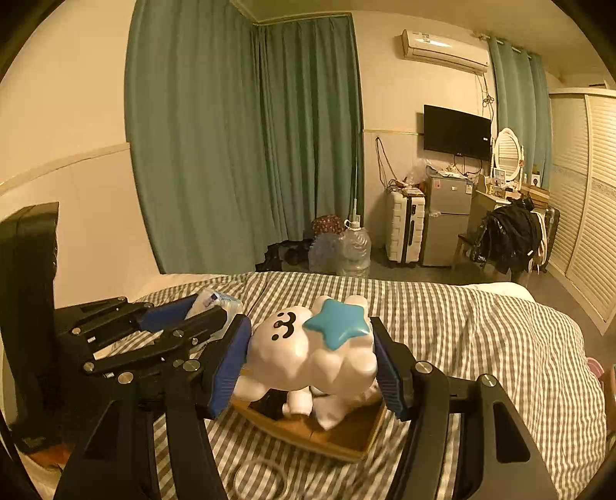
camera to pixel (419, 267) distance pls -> 190.4 centimeters
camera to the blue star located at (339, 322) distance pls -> 9.8 centimeters
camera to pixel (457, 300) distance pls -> 49.8 centimeters
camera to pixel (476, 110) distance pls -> 149.6 centimeters
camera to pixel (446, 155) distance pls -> 177.8 centimeters
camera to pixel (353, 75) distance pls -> 166.6 centimeters
